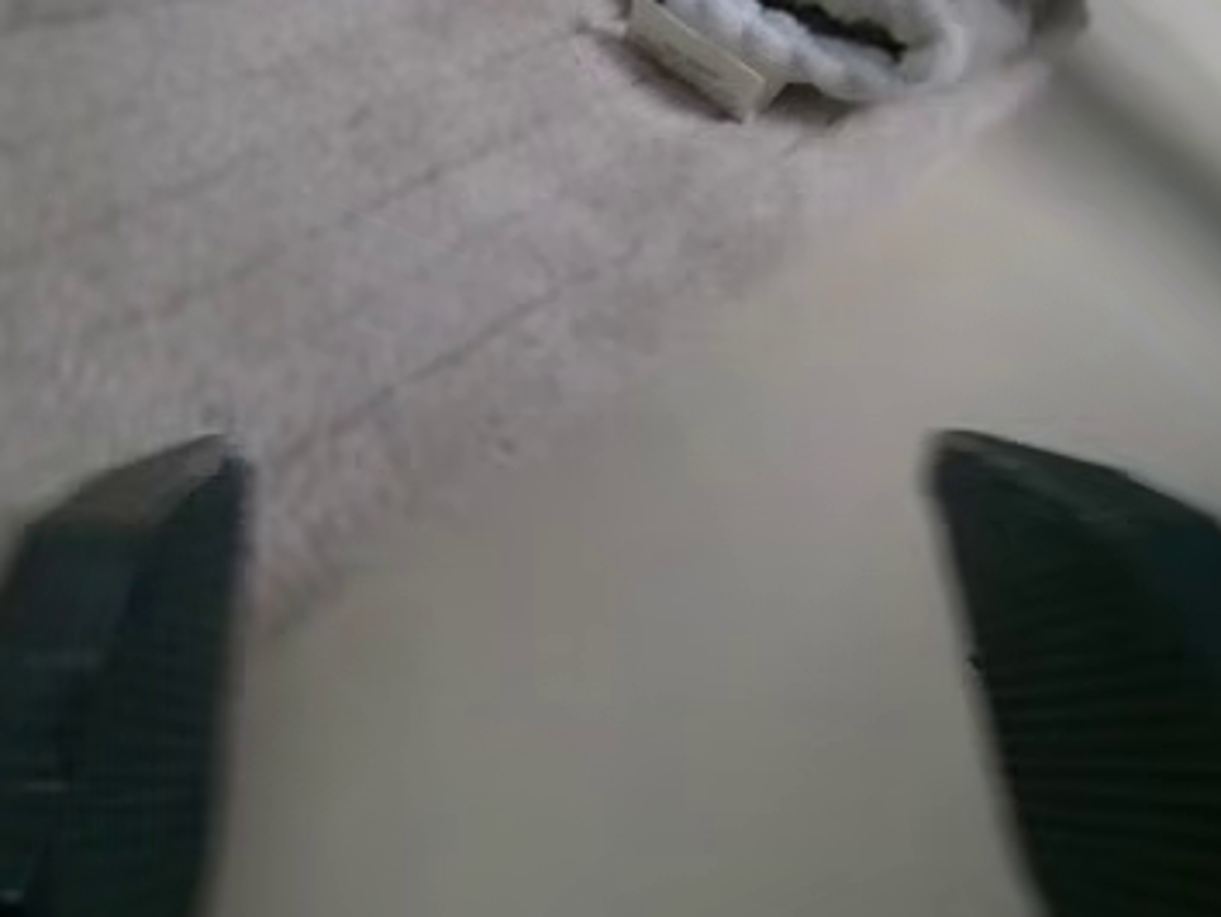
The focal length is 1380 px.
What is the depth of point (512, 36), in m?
0.191
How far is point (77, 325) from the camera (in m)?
0.121
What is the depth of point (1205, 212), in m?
0.309
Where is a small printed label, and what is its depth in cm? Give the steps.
Pixel: (660, 32)
Opposite edges: (629, 12), (763, 104)
Size in the image = √((763 - 629)² + (104 - 12)²) = 163 px
Actual size ≈ 2.4 cm
Depth = focal length · actual size / size in the image = 1380 · 2.4 / 163 = 20.3 cm
